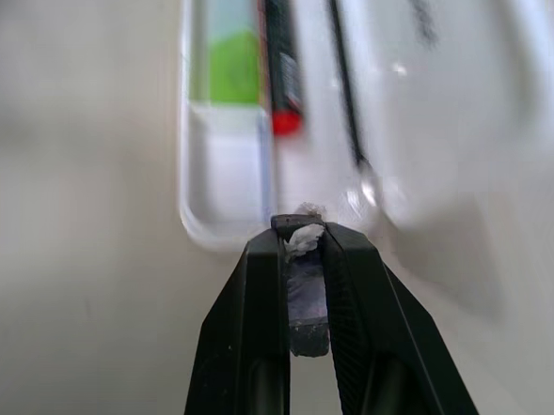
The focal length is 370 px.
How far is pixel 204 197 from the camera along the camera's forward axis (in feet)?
0.558

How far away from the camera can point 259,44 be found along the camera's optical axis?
0.180 meters

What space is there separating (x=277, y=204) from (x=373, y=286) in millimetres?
105

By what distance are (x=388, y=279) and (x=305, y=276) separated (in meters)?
0.027

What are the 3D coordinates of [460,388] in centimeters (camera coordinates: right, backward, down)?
(2.9, -5.8, 2.8)

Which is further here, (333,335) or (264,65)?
(264,65)

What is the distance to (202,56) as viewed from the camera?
0.196 m

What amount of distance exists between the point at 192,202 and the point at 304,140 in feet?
0.208

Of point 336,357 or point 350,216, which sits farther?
point 350,216

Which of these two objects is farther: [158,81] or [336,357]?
[158,81]

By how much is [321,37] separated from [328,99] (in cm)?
4.3

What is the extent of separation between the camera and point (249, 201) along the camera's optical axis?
0.566 ft

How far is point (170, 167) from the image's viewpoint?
0.173m

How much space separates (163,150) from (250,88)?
5.1 centimetres

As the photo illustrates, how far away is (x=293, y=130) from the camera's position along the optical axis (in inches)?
6.82

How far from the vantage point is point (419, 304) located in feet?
0.227

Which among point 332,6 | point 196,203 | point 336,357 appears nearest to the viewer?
point 336,357

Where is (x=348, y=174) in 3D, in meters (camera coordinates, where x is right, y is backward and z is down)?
(0.035, -0.181, -0.016)

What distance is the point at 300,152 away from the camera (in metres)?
0.183

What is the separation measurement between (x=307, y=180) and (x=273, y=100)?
41mm

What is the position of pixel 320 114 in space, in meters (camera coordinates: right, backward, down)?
(0.023, -0.192, -0.049)

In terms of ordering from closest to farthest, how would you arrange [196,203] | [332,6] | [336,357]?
[336,357], [196,203], [332,6]

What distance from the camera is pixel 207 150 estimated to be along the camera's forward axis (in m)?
0.178
